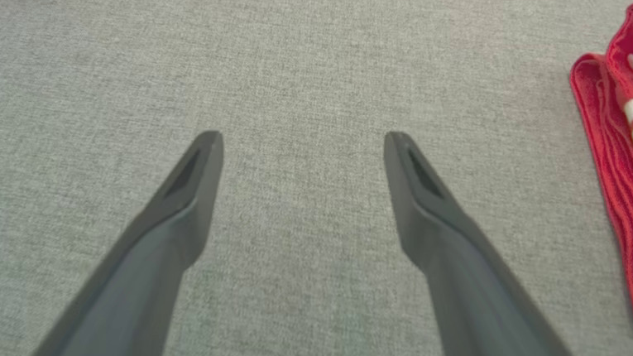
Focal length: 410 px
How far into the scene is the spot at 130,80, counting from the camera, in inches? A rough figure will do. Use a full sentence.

The range from the camera to the spot at 130,80 is 7 inches.

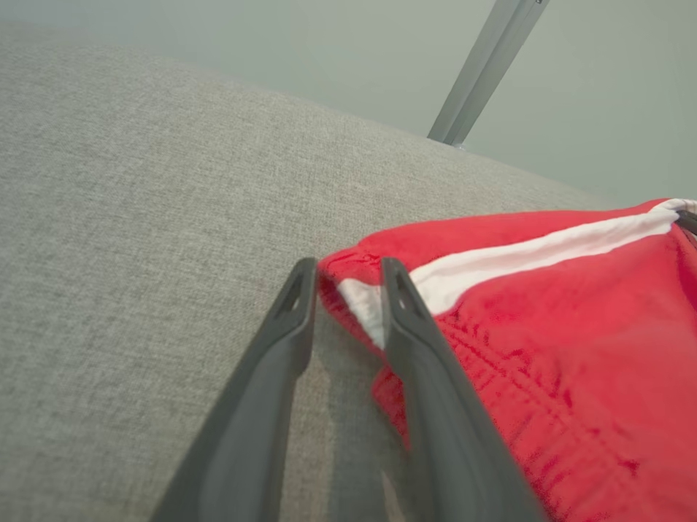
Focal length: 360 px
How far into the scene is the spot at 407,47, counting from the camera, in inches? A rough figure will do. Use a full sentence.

The range from the camera to the spot at 407,47 is 19 inches.

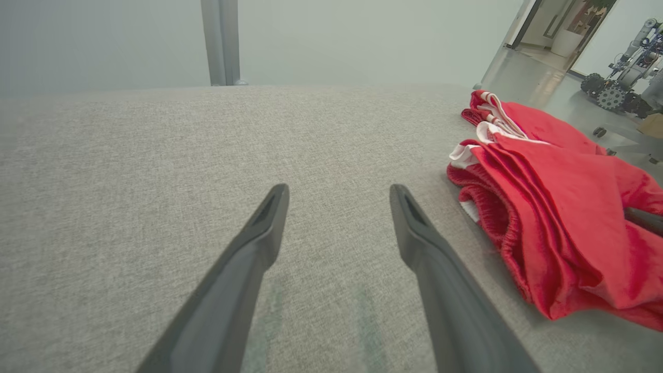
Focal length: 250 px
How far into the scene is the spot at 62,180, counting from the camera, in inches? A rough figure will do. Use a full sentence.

The range from the camera to the spot at 62,180 is 6 inches.

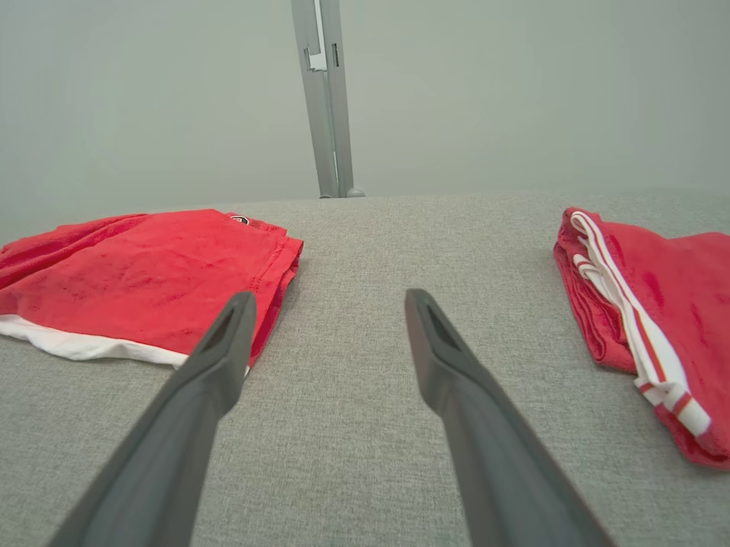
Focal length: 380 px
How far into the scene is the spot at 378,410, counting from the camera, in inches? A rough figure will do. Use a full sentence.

The range from the camera to the spot at 378,410 is 8 inches.

